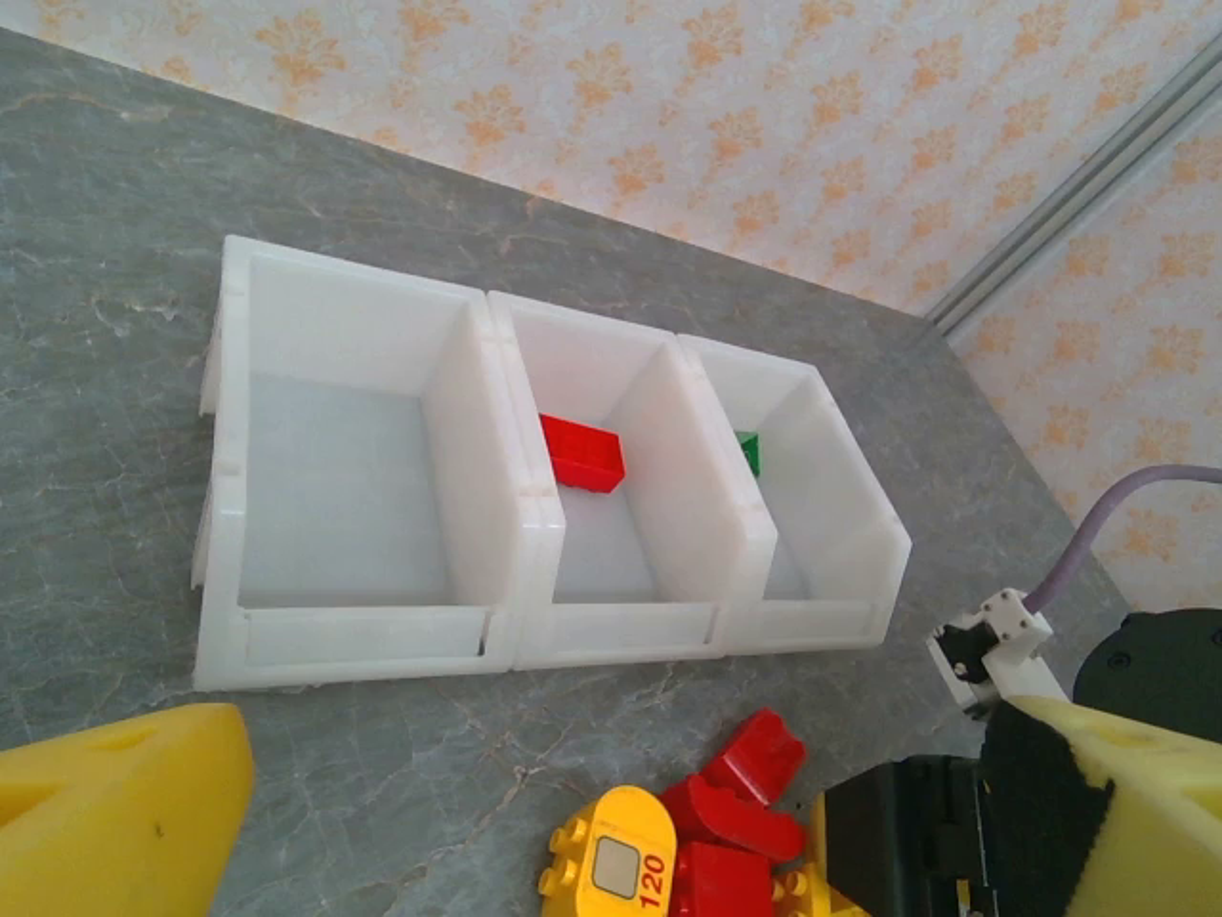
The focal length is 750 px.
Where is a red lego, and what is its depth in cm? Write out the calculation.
Position in the image: (760, 755)
Endpoints: (732, 738), (786, 786)
Size in the image = √((786 − 732)² + (786 − 738)²) = 72 px
Actual size ≈ 3.5 cm
Distance = focal length × actual size / size in the image = 750 × 3.5 / 72 = 36.5 cm
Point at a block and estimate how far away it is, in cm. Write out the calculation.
Position in the image: (707, 812)
Endpoints: (662, 795), (794, 855)
Size in the image = √((794 − 662)² + (855 − 795)²) = 145 px
Actual size ≈ 6.2 cm
Distance = focal length × actual size / size in the image = 750 × 6.2 / 145 = 32.1 cm
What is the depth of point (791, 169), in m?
0.716
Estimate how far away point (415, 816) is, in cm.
29.0
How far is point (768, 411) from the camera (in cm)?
50.9
